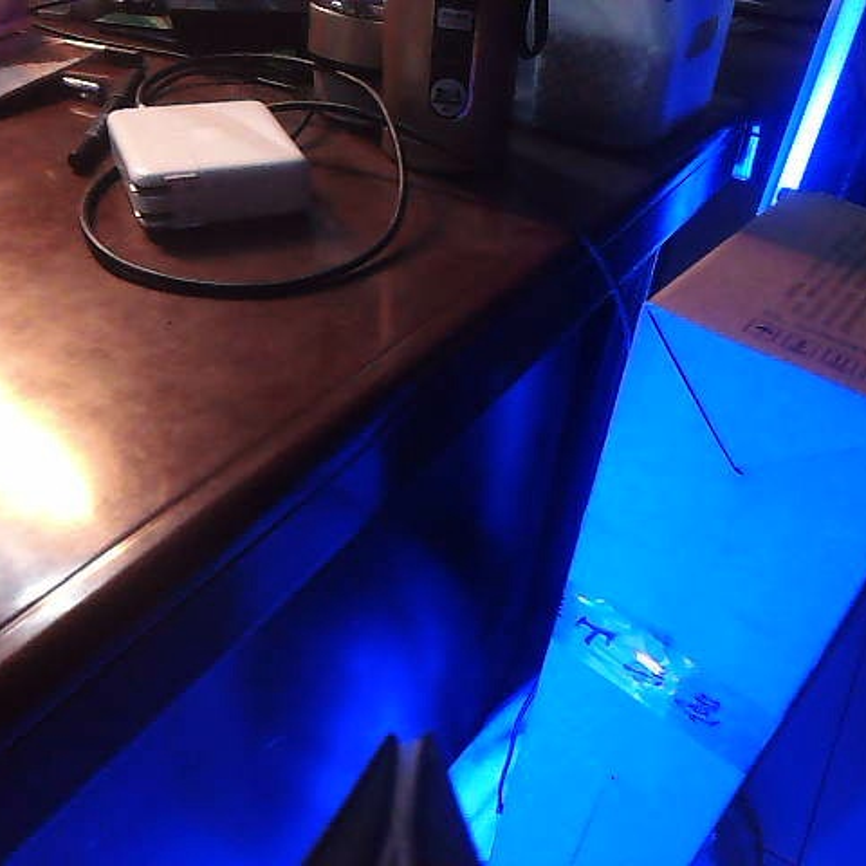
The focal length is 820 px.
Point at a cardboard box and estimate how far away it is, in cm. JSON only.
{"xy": [801, 365], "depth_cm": 29.0}
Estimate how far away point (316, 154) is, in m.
0.464
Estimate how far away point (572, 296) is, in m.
0.425
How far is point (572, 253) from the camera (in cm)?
41.4
